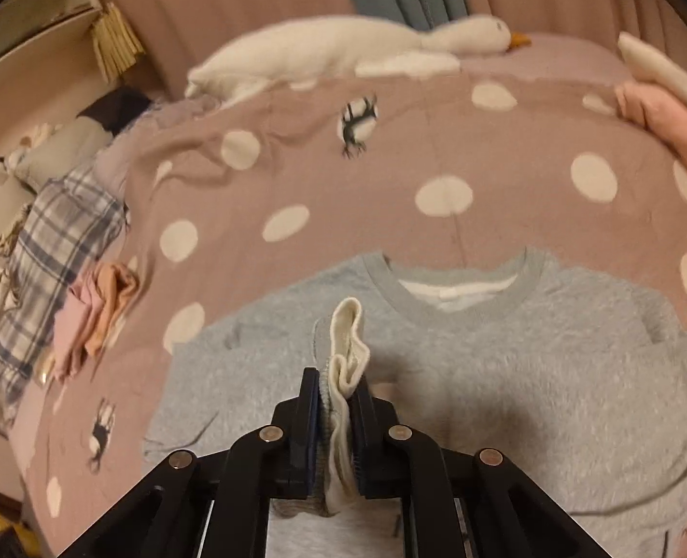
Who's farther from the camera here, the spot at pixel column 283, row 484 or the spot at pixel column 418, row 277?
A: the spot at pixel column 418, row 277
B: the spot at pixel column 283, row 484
A
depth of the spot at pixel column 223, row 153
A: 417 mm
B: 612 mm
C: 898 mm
A
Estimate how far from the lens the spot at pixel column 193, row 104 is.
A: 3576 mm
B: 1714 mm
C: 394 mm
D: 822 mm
D
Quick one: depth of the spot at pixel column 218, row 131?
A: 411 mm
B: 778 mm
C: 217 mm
A
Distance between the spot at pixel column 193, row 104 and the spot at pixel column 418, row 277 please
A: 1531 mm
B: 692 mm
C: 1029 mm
C
